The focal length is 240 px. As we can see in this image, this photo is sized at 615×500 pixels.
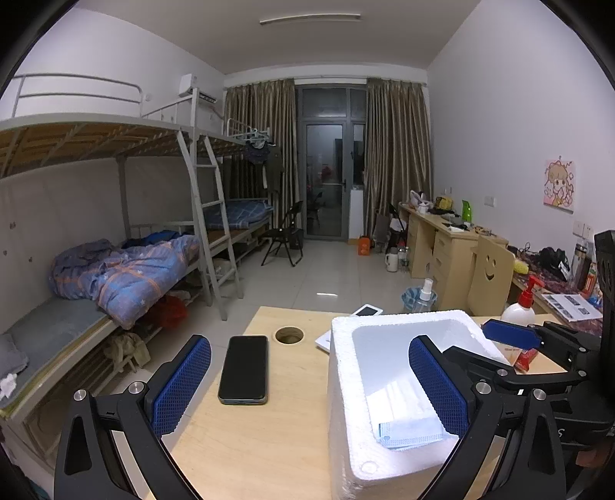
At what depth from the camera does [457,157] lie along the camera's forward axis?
2.20 m

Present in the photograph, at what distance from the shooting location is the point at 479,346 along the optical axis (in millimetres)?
196

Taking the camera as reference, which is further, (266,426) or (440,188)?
(440,188)

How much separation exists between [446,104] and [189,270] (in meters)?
3.52

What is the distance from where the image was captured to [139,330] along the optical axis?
1300 millimetres

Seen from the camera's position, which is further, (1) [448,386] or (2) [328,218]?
(2) [328,218]

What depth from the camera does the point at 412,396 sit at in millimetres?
252

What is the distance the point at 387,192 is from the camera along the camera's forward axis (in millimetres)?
3311

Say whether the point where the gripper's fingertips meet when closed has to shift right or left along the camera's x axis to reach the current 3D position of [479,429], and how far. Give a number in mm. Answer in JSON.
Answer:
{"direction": "right", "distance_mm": 51}

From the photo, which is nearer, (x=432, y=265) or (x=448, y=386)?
(x=448, y=386)

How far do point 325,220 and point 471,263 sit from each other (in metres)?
2.83

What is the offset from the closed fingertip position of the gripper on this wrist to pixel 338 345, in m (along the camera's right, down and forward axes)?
(0.028, 0.037, 0.082)

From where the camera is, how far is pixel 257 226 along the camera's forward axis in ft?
10.15

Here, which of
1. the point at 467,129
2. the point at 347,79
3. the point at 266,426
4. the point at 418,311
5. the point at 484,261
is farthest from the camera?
the point at 347,79

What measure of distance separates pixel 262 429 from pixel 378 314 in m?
0.35

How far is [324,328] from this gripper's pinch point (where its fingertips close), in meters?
0.39

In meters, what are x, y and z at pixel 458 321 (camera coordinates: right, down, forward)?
(0.178, 0.063, 0.238)

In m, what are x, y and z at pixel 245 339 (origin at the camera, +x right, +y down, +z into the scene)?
(-0.127, 0.140, 0.441)

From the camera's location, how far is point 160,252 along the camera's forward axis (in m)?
1.19

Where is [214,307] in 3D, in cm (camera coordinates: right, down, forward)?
(-83.3, 34.7, 194.5)

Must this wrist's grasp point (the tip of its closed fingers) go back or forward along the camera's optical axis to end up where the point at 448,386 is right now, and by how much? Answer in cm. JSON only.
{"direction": "back", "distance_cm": 6.1}

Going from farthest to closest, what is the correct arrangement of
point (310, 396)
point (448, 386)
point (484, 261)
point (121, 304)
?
point (484, 261)
point (121, 304)
point (310, 396)
point (448, 386)

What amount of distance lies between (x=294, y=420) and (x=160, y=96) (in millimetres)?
3255

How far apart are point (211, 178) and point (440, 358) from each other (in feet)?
12.75

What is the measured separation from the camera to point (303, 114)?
3248mm

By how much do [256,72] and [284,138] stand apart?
56.24 inches

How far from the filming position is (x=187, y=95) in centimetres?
220.6
